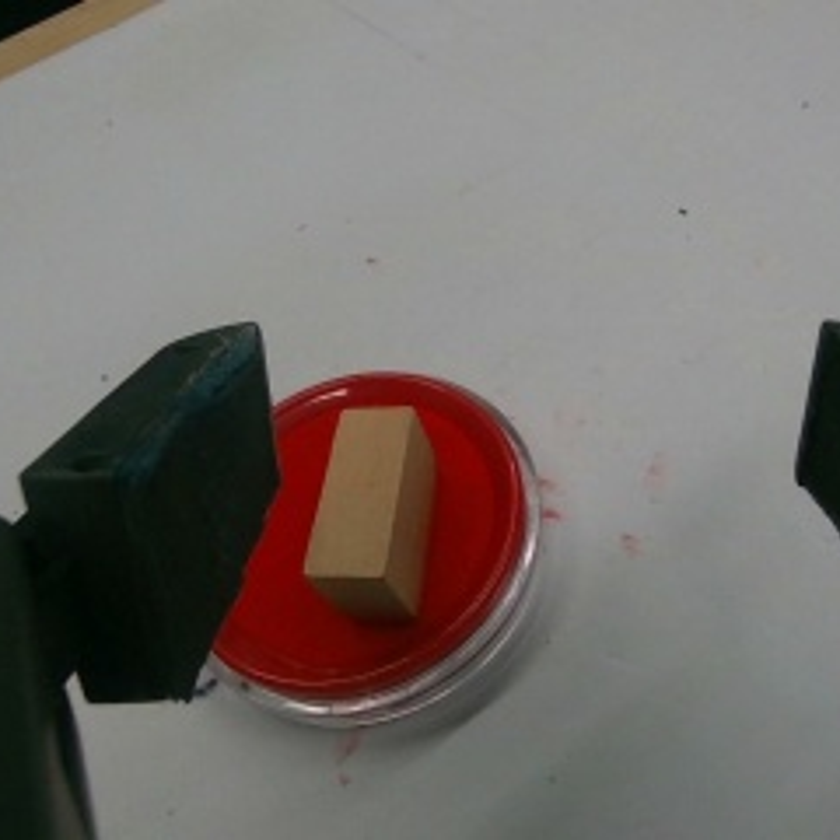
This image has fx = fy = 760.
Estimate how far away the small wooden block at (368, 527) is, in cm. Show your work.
True size ≈ 3.9 cm
Opposite edges: (358, 618), (381, 412)
Apparent size = √((381 - 358)² + (618 - 412)²) = 207 px
Depth = focal length × true size / apparent size = 760 × 3.9 / 207 = 14.3 cm
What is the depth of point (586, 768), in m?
0.138
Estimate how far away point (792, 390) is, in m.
0.177
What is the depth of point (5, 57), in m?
0.379
